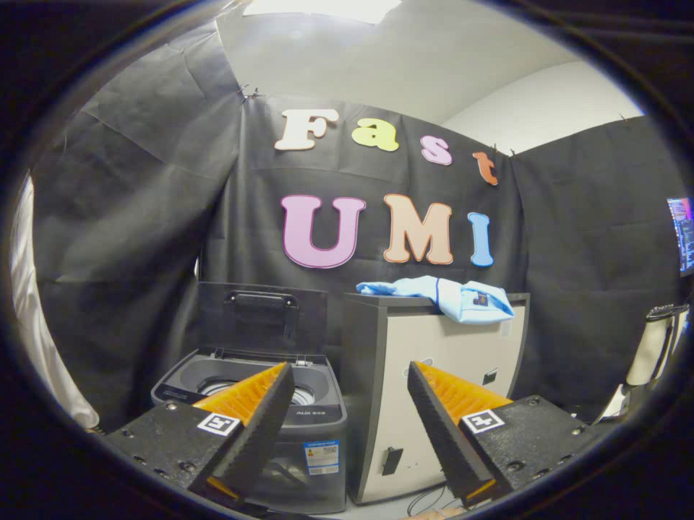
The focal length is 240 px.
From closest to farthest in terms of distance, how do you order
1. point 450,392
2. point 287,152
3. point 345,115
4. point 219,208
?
point 450,392
point 219,208
point 287,152
point 345,115

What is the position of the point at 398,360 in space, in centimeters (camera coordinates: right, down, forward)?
(8.2, 18.4, 34.3)

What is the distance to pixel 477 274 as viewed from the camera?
99.7 centimetres

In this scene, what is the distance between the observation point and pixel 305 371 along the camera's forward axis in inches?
20.20

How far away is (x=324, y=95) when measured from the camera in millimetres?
1195

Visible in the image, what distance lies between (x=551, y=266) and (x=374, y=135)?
1189 mm

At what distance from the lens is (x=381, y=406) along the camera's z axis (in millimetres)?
331

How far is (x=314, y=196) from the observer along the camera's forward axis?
0.861 metres

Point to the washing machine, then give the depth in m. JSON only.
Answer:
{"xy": [305, 433], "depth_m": 0.293}

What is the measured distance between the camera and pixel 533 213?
1.035m

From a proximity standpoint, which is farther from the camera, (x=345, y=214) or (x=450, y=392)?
(x=345, y=214)

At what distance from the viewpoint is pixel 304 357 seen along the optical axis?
55.8 cm

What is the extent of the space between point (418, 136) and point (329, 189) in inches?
24.83

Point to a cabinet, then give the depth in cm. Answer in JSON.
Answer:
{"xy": [451, 349], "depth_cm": 36.3}

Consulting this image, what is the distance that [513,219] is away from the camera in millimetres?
1066

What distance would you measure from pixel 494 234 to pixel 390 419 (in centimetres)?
110.8

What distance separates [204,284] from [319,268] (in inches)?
16.42

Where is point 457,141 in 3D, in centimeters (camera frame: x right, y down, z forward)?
(62.5, -79.1, 109.5)

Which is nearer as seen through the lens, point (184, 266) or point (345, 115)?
point (184, 266)
